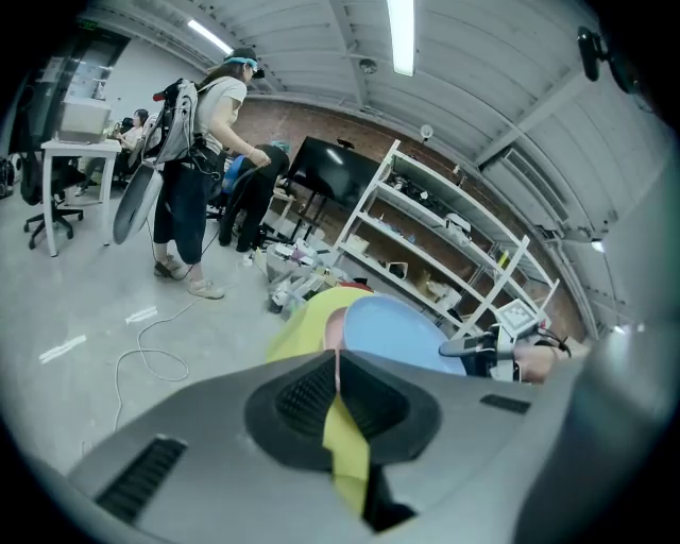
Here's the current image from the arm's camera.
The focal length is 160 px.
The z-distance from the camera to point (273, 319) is 3.8 ft.
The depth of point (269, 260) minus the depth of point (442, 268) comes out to -1.1 ft.
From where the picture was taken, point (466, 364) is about 0.8 ft away.
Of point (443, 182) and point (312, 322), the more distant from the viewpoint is point (443, 182).
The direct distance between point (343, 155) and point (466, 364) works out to 7.8 ft.
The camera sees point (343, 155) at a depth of 6.1 ft.
